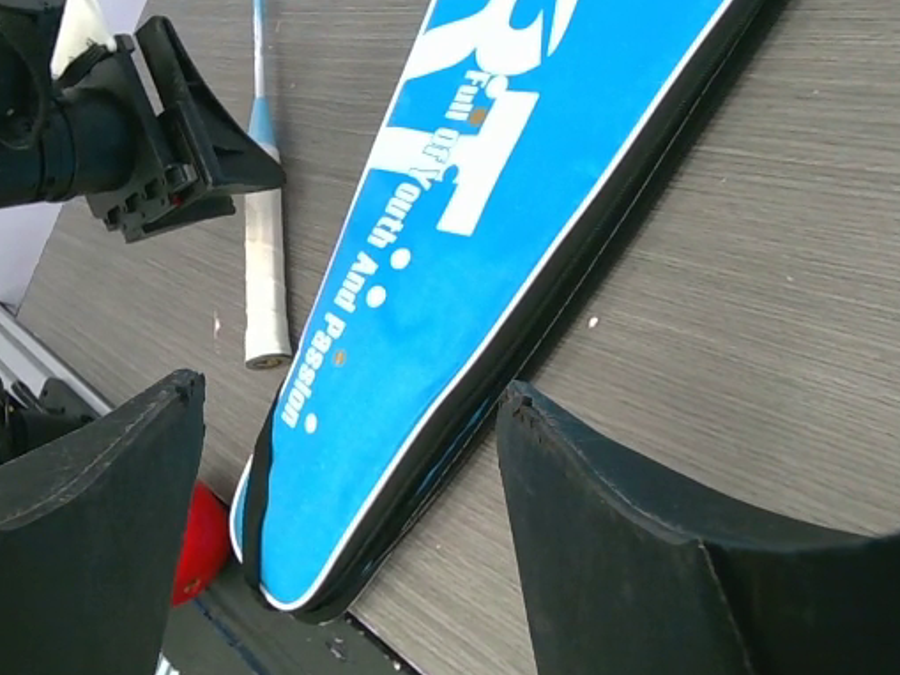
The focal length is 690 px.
Estimate the distance between the fingertips and the black strap located at (x=257, y=497).
10.5 in
Gripper needs to go left or right to reach the racket located at (x=264, y=250)?
left
Would the racket located at (x=264, y=250) remain out ahead of the end effector after it moves 4.3 in forward? (Y/N)
Y
